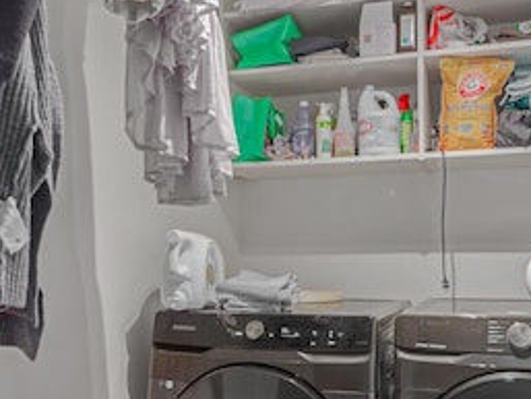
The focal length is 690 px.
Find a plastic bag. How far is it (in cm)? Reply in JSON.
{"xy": [470, 100], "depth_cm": 228.4}
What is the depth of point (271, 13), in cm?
244.0
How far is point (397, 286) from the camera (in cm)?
264.0
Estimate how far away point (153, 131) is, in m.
1.647
